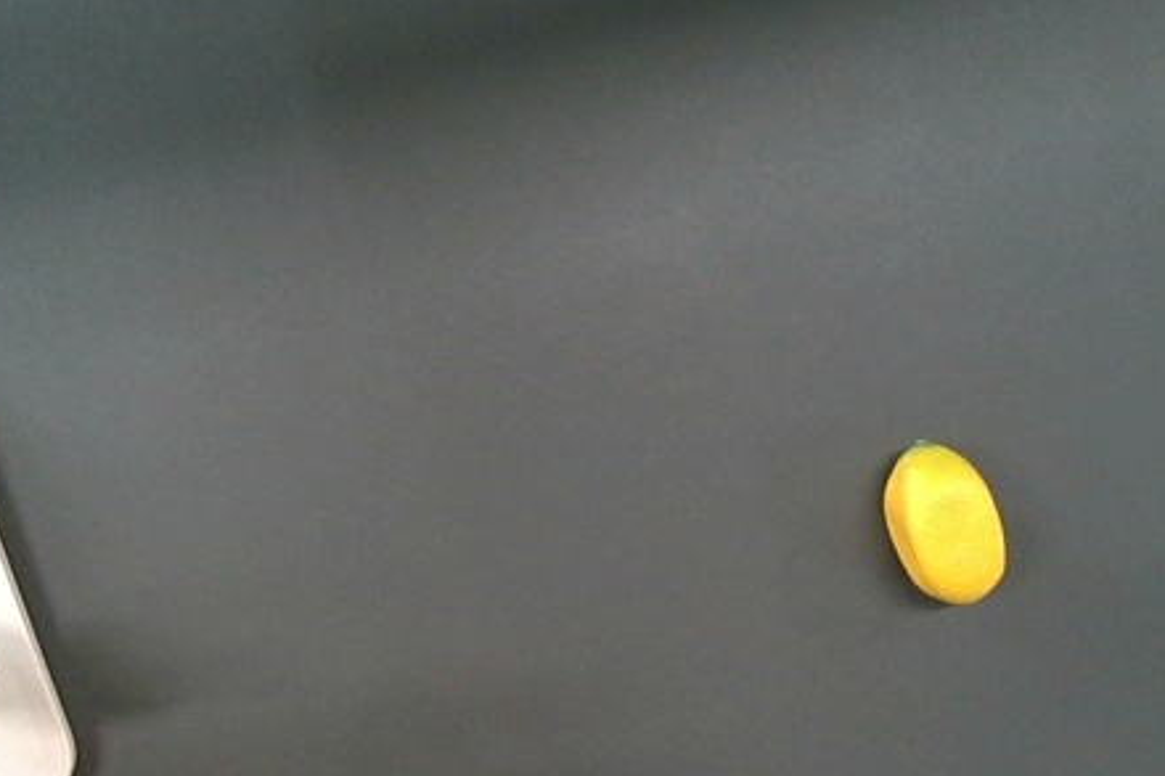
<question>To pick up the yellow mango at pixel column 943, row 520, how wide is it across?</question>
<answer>About 5.2 centimetres.</answer>
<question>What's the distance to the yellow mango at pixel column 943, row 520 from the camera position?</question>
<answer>About 49.6 centimetres.</answer>
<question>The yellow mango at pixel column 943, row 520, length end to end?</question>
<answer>About 8.2 centimetres.</answer>
